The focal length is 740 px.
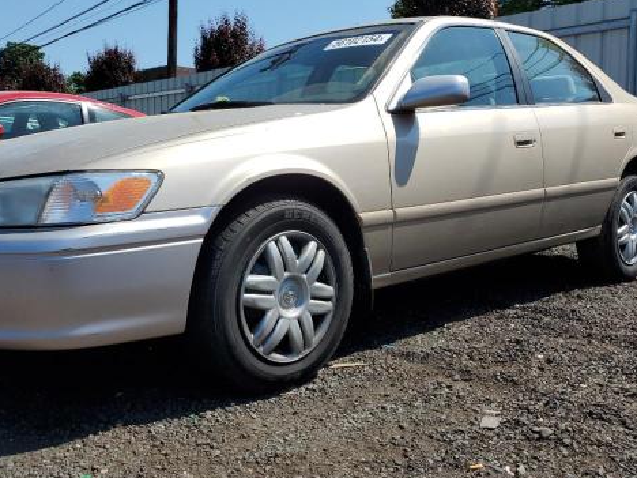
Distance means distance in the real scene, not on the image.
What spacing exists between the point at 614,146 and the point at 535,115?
79cm

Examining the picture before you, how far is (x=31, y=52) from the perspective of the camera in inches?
2651

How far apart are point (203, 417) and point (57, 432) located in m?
0.50

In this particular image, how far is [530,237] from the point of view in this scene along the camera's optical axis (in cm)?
401

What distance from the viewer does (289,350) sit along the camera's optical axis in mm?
2877

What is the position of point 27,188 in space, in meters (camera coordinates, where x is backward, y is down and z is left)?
(-2.48, -0.17, 1.00)

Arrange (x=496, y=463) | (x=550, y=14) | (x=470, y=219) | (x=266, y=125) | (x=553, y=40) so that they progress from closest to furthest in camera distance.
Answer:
(x=496, y=463) < (x=266, y=125) < (x=470, y=219) < (x=553, y=40) < (x=550, y=14)

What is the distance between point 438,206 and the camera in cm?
340

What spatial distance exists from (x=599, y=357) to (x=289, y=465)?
64.7 inches

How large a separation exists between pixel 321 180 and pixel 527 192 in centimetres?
140

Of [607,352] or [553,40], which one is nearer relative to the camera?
[607,352]

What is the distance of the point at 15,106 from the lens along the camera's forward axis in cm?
626

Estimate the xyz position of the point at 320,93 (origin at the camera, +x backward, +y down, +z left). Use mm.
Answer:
(-3425, -682, -9)

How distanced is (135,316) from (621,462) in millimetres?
1610

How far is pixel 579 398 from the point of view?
282 centimetres

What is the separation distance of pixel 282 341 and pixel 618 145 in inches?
108

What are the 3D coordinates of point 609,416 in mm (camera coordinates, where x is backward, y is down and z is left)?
(-2663, 618, -1015)

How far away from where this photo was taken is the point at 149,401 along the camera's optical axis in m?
2.77

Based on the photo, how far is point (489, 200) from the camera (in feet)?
12.0

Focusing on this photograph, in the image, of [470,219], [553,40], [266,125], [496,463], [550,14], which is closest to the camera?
[496,463]

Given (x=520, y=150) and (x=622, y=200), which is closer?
(x=520, y=150)

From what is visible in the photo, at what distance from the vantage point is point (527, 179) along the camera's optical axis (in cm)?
388
